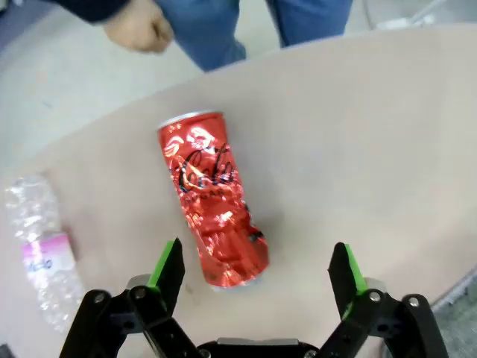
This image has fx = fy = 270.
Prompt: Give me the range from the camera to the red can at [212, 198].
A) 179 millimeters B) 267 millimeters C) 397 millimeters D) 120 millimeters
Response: A

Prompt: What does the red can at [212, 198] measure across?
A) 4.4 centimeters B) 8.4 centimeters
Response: A

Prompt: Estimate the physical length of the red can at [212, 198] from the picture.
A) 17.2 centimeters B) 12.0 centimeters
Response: B

